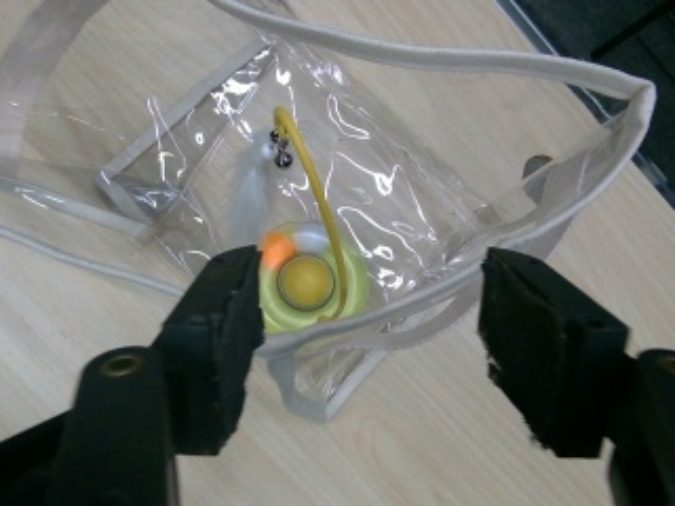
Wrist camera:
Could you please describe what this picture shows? A gripper's two black fingers are over a clear plastic bag with pale trim on a light wooden surface, and in the bag is a round green and yellow toy-like object with a curved yellow strip and a fluffy white feather.
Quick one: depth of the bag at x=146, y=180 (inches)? Looks like 13.2 inches.
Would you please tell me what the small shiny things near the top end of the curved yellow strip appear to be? Small metallic bells or beads
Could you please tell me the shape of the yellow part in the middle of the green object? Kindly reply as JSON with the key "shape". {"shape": "round"}
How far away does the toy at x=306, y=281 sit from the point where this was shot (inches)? The depth is 11.8 inches.
